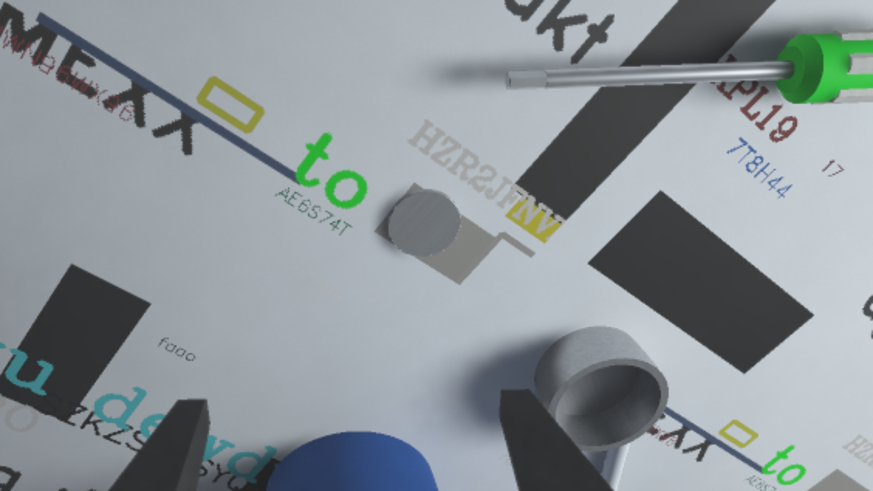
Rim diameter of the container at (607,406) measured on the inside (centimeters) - 3.6 cm
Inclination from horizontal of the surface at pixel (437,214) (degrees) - 0 degrees
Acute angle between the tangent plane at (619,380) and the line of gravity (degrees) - 90 degrees
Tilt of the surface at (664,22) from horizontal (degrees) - 0 degrees
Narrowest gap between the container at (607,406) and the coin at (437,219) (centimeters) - 5.8 cm
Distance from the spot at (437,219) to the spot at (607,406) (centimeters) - 10.3 cm
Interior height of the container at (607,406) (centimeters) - 1.4 cm
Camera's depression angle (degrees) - 58 degrees
